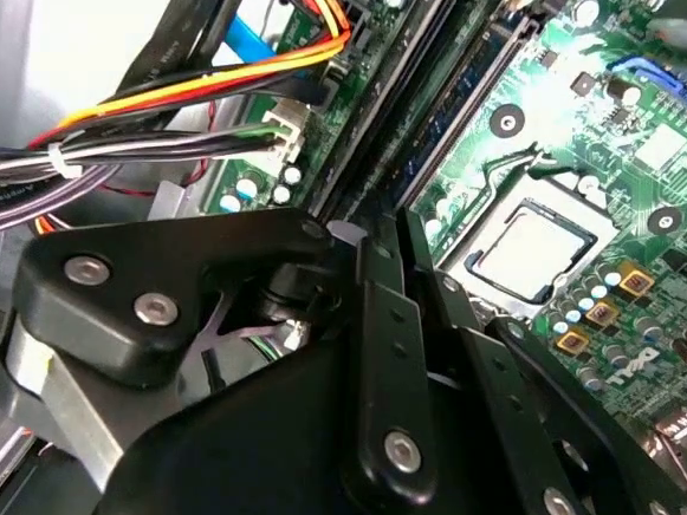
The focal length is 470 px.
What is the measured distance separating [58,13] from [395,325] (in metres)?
0.171

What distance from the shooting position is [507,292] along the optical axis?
19.0 centimetres

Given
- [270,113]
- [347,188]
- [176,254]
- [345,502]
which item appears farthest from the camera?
[347,188]

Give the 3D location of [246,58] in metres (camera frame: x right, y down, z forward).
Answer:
(-0.024, -0.050, 0.118)

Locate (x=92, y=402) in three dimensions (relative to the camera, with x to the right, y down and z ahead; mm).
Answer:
(-36, 21, 68)

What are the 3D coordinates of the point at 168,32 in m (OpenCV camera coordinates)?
(-0.038, -0.049, 0.102)

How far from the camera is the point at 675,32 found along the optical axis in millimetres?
113

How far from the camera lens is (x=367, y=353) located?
80 millimetres

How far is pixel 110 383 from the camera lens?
0.235 feet

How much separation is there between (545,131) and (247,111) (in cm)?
10.5

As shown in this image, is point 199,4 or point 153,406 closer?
point 153,406

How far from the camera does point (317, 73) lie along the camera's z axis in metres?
0.132

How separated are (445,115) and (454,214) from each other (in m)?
0.043

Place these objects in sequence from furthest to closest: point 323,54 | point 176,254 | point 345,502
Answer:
point 323,54
point 176,254
point 345,502

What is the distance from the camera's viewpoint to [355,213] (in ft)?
0.569

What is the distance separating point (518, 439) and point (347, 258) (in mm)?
62

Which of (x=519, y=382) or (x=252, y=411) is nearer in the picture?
(x=252, y=411)

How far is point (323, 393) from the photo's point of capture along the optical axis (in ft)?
0.254

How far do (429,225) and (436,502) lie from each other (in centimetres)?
12.6

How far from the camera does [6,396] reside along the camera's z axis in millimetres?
84

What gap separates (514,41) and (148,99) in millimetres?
102

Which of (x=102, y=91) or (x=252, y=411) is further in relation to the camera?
(x=102, y=91)

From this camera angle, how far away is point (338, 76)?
0.145 metres
